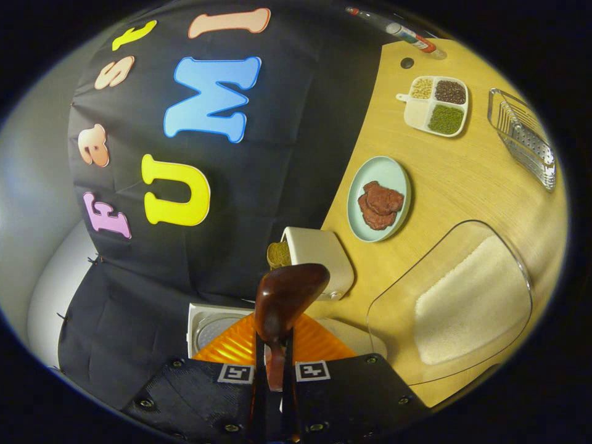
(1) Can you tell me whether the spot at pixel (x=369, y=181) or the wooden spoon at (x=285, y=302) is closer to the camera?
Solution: the wooden spoon at (x=285, y=302)
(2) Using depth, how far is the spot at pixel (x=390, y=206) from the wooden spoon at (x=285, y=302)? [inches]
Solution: around 14.0 in
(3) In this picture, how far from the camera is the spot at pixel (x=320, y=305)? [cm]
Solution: around 63.2 cm
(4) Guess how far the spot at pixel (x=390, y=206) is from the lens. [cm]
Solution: around 37.0 cm
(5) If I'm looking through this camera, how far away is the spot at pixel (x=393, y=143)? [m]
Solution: around 0.403 m
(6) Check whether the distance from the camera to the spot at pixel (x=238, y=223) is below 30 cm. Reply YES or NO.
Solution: NO
